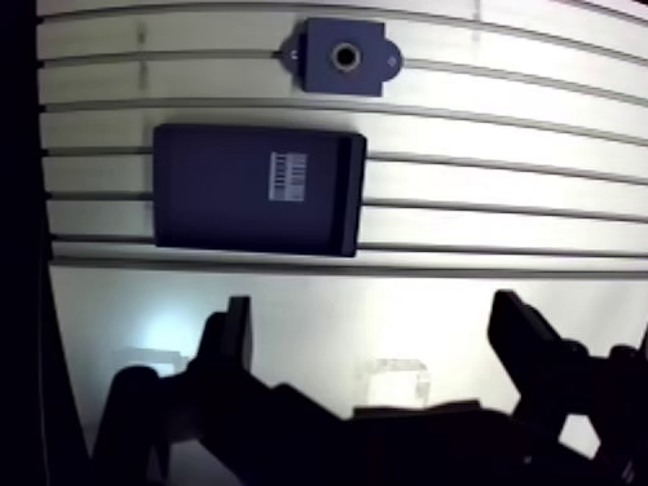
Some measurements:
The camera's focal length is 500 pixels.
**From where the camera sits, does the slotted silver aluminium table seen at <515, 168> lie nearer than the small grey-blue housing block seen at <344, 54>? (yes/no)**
no

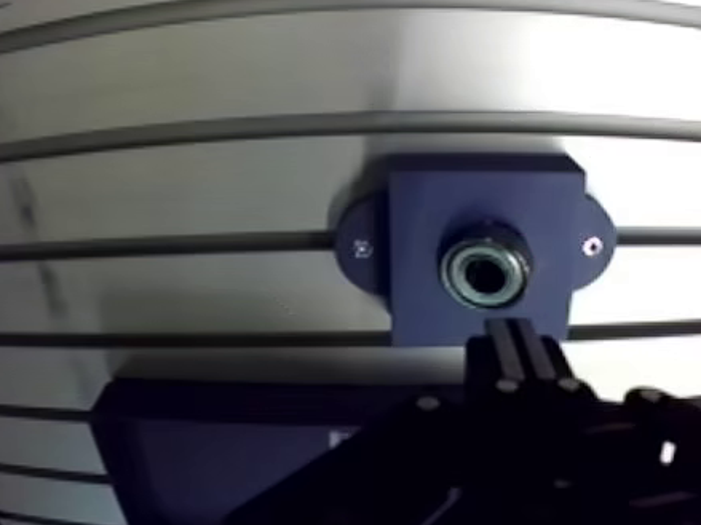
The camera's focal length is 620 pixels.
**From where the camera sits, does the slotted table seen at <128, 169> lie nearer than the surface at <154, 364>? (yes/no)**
yes

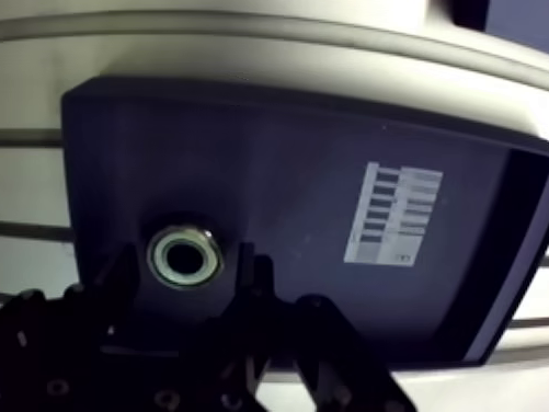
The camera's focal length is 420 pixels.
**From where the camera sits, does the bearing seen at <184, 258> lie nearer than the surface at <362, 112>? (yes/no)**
no

